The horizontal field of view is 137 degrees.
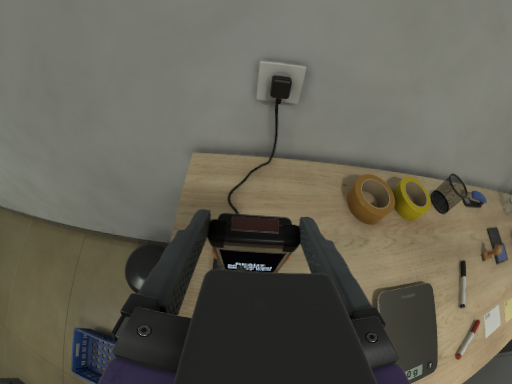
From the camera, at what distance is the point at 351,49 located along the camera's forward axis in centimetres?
29.1

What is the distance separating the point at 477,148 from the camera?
0.419m

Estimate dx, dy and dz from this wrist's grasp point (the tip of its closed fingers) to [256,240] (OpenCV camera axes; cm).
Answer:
(0.1, 1.1, -1.4)

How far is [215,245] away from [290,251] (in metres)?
0.059

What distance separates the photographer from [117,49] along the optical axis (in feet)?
0.934

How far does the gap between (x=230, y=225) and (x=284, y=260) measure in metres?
0.067

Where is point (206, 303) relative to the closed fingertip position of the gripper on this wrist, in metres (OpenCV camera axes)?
(-0.009, -0.003, -0.130)

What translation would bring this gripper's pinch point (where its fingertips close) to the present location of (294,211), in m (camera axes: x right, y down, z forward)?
(0.082, 0.017, 0.278)

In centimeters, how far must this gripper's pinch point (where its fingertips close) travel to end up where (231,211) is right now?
27.2

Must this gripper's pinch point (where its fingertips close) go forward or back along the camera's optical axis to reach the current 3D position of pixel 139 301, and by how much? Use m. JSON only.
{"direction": "back", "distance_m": 0.103}

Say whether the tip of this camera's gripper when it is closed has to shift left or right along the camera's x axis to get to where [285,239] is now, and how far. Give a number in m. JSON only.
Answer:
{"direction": "right", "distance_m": 0.022}

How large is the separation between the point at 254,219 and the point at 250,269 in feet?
0.295

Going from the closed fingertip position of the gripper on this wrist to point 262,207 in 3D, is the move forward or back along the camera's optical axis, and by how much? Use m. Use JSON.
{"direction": "forward", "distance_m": 0.277}

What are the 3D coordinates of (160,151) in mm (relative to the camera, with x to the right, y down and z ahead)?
(-257, -109, 532)

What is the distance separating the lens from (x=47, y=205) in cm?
89.4

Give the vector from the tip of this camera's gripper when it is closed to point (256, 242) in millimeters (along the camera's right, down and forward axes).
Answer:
(1, 12, -13)

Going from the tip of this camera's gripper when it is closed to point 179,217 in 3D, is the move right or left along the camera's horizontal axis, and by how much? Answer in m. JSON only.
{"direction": "left", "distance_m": 0.155}

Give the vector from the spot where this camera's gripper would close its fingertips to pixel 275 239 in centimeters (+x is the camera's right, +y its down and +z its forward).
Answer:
(1.5, 1.0, -1.3)

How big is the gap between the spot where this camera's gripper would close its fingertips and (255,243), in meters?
0.018

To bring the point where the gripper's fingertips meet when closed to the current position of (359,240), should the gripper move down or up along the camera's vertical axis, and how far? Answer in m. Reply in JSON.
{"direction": "down", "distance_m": 0.080}
